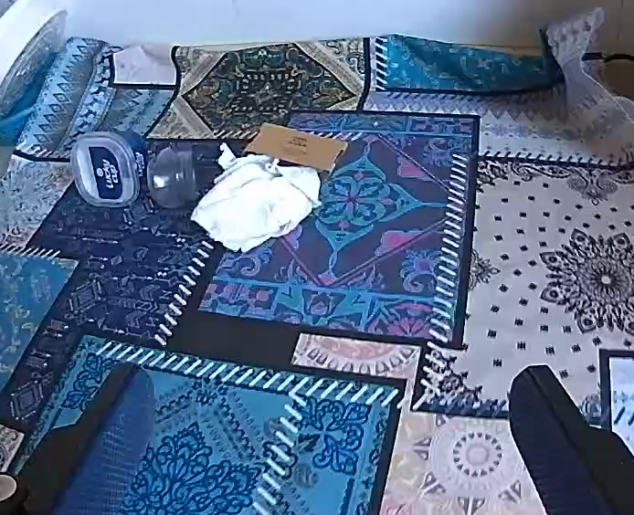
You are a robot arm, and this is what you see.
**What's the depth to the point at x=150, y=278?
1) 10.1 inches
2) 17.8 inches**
2)

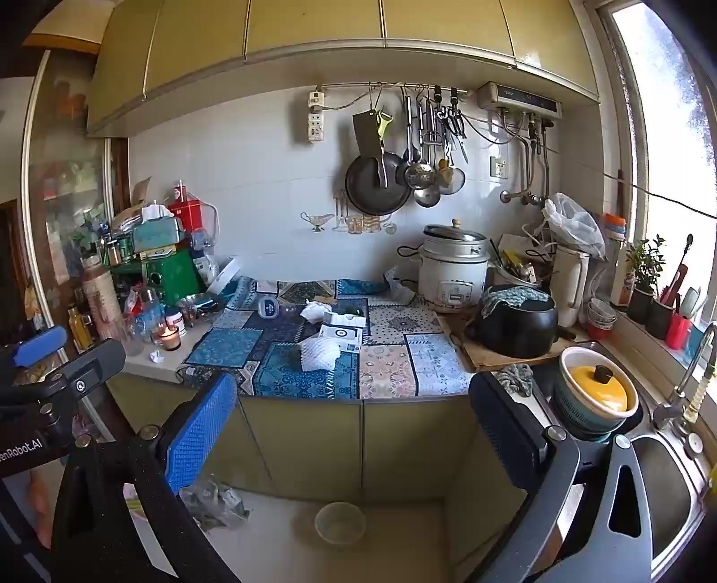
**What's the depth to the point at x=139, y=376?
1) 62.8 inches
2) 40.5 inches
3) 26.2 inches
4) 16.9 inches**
3)

